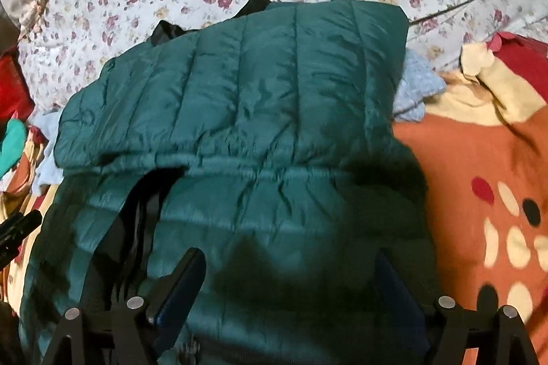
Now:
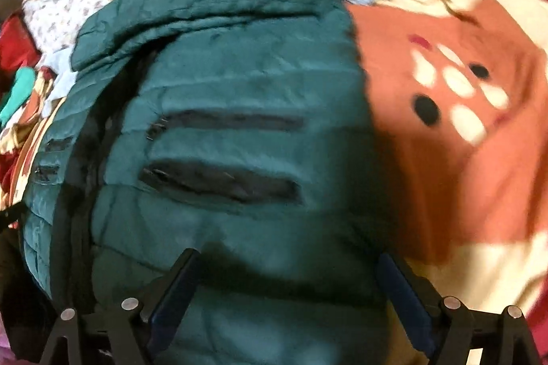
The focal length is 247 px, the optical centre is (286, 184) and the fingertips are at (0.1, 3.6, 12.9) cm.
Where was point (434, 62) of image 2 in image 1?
[498, 223]
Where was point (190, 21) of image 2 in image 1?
[201, 157]
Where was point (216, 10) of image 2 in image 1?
[239, 155]
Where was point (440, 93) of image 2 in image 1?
[502, 274]
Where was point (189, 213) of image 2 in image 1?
out of view
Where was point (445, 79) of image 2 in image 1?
[508, 250]
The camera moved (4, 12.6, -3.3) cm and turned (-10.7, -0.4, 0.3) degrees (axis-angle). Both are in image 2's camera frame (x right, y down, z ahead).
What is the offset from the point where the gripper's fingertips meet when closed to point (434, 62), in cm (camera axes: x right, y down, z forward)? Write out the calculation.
In image 1: (498, 223)
Lens distortion: too large to triangulate
Depth by eye ≈ 19.0 cm
Right of the camera ≈ 14.7 cm
Down from the camera ≈ -12.1 cm
Offset = (right, down, depth) - fingertips = (14.7, -12.1, 19.0) - (0.1, 3.6, 12.9) = (14.6, -15.7, 6.1) cm
Between the fingers? no
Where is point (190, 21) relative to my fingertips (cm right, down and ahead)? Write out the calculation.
In image 1: (201, 157)
Lens distortion: too large to triangulate
Depth by eye ≈ 21.6 cm
Right of the camera ≈ -10.6 cm
Down from the camera ≈ -18.2 cm
Offset = (right, down, depth) - fingertips = (-10.6, -18.2, 21.6) - (0.1, 3.6, 12.9) = (-10.7, -21.8, 8.7) cm
Between the fingers? no
